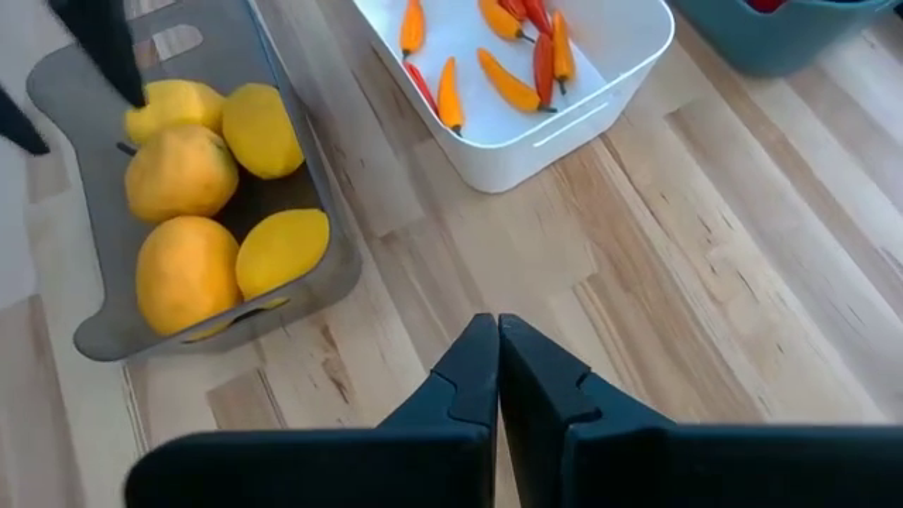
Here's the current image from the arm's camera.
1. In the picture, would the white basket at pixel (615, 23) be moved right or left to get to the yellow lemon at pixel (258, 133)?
Left
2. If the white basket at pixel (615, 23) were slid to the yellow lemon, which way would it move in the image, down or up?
Down
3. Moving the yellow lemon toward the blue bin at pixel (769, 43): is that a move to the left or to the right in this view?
Right
